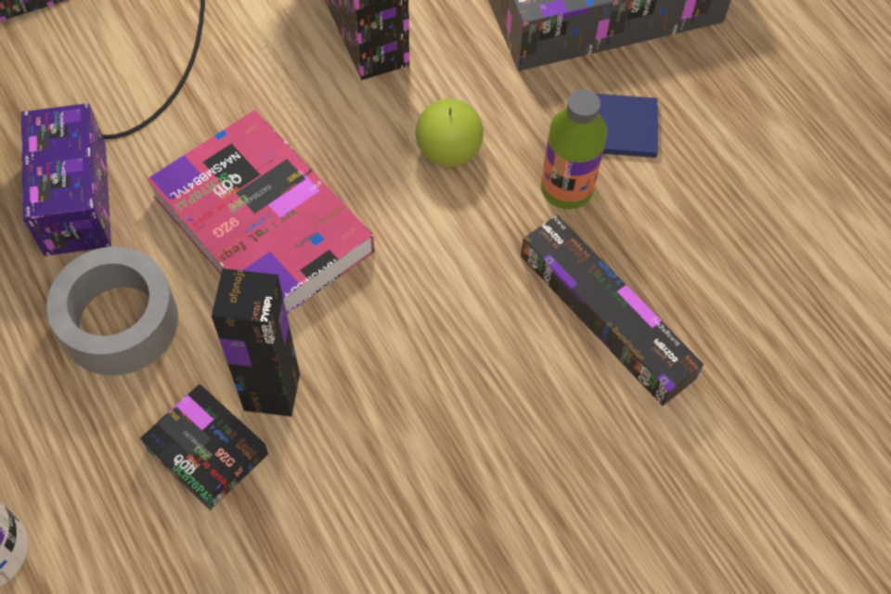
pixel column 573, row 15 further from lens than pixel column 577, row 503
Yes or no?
Yes

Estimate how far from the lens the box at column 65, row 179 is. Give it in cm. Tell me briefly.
The camera is 115.4 cm from the box at column 65, row 179.

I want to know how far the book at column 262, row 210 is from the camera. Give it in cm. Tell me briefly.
118.8 cm.

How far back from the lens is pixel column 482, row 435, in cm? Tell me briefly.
Maybe 111.9 cm.

